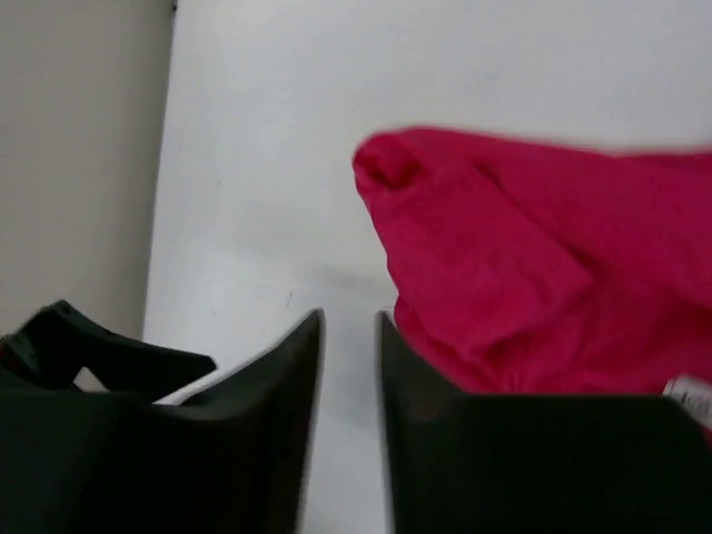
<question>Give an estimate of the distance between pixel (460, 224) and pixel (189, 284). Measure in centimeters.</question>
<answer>43.7 cm.</answer>
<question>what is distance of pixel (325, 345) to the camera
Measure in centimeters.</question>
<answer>46.2 cm.</answer>
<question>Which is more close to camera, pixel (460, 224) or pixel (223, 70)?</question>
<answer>Pixel (460, 224).</answer>
